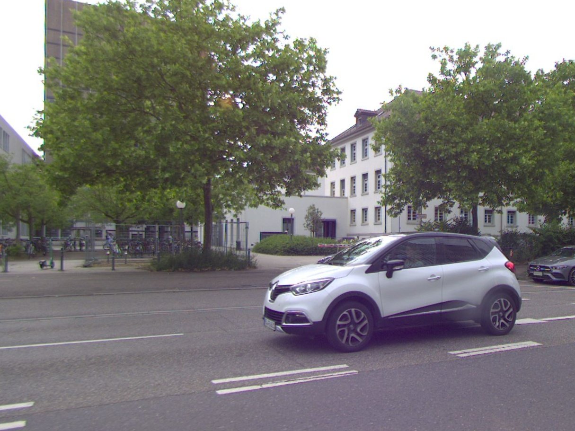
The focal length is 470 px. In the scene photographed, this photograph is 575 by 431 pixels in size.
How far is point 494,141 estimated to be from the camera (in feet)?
66.4

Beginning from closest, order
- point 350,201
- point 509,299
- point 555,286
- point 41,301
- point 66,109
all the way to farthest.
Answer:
point 509,299
point 41,301
point 555,286
point 66,109
point 350,201

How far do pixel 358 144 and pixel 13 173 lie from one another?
27737 mm

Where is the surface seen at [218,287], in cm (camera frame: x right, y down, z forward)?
(-197, 204, 1399)

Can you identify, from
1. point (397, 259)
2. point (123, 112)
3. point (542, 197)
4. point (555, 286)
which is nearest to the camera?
point (397, 259)

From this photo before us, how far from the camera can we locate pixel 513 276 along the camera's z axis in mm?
6952

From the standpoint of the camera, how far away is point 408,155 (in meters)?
22.0

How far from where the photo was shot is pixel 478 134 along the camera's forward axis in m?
20.9

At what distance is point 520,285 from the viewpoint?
7143mm

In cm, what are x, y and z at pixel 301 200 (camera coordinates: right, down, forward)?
(148, -140, 4634)

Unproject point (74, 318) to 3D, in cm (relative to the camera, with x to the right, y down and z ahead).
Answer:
(-394, 186, 930)

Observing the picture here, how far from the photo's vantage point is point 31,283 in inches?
558

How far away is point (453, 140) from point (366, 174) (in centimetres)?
2286

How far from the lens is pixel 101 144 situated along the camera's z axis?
16842 millimetres

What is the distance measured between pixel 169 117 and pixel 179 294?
6087mm

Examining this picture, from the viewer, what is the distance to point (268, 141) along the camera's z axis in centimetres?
1574

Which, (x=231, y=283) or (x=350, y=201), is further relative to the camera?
(x=350, y=201)

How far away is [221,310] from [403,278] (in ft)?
16.3

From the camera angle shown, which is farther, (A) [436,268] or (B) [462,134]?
(B) [462,134]

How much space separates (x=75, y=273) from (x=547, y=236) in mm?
24120

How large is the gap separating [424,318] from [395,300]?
563mm

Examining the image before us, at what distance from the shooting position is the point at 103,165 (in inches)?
730
